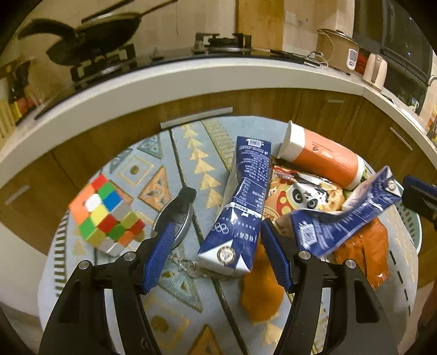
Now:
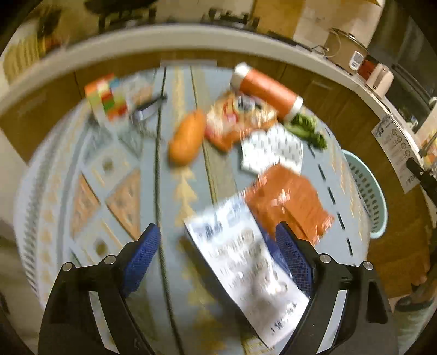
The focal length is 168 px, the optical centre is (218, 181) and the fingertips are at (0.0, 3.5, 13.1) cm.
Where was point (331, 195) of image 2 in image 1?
[392, 257]
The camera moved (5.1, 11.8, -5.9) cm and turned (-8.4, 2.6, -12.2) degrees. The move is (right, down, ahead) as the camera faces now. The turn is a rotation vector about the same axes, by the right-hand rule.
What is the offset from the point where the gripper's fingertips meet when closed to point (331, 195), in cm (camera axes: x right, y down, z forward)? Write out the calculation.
Match in image 1: (392, 257)
Lens distortion: too large to triangulate
Depth by eye ≈ 20.7 cm
Right of the camera ≈ 16.7 cm
Down from the camera ≈ 2.2 cm
From the fingertips = (right, down, depth) − fingertips = (16.7, 2.2, 20.7) − (0.0, 3.5, 13.1) = (16.7, -1.3, 7.6) cm
Between the fingers? no
